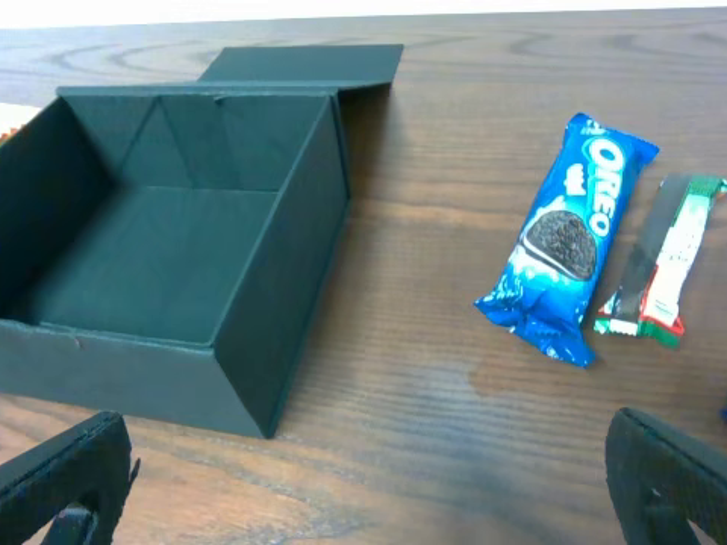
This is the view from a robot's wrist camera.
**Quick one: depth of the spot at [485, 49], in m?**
0.473 m

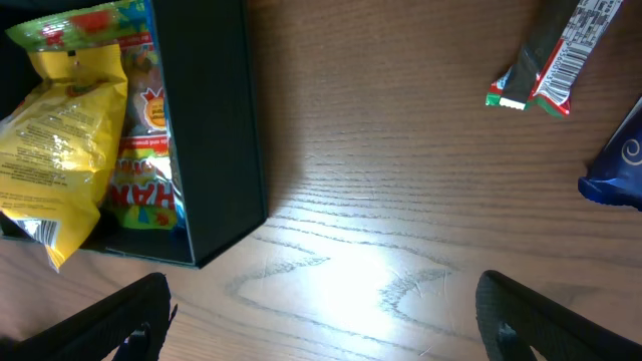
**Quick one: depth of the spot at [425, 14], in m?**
0.185 m

